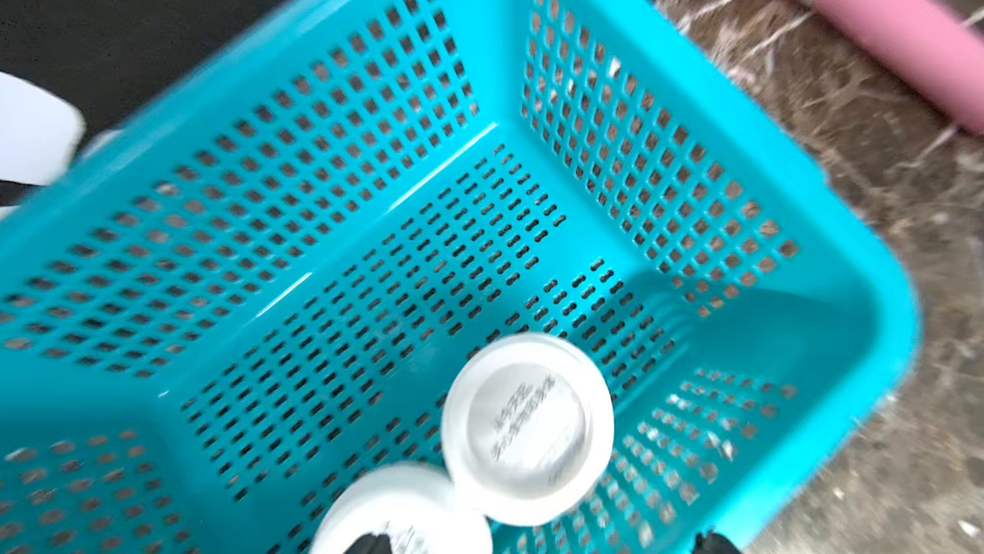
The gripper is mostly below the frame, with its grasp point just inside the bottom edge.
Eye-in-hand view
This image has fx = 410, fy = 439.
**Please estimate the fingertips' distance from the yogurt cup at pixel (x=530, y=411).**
About 8.4 cm straight-line.

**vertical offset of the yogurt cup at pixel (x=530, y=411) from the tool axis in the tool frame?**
It's 2.6 cm down in the gripper's frame.

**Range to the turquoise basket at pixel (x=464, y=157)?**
Roughly 27.6 cm.

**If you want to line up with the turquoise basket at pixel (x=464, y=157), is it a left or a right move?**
It's left for the turquoise basket at pixel (x=464, y=157).

